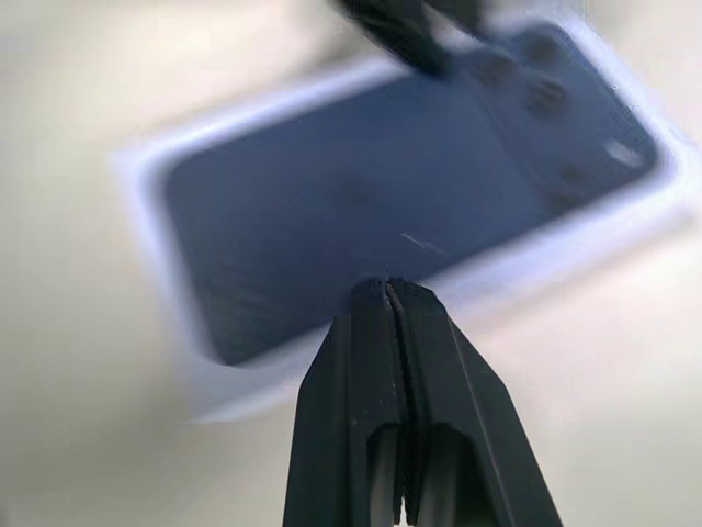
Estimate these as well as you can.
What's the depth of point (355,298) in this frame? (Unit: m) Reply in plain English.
Depth: 0.081 m.
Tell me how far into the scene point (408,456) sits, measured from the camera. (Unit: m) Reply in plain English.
Roughly 0.061 m from the viewpoint.
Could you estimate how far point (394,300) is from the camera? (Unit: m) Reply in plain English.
0.080 m.
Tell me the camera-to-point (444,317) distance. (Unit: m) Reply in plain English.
I'd say 0.074 m.
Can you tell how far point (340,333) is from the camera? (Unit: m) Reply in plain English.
0.072 m or so.
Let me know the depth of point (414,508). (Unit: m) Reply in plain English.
Its depth is about 0.064 m.
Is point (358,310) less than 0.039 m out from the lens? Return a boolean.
False
